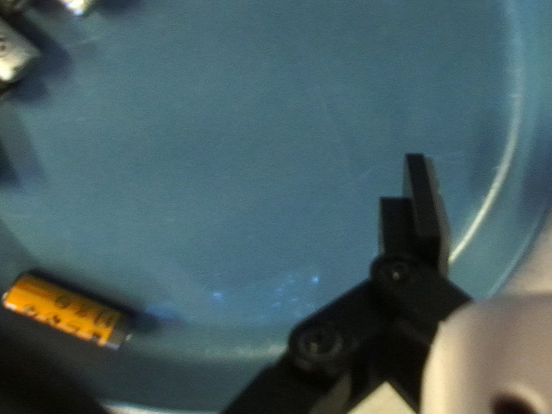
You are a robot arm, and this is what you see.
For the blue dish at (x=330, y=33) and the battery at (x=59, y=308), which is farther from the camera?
battery
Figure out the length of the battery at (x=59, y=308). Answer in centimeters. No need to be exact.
5
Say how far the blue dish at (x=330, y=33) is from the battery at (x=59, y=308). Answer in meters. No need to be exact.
0.15
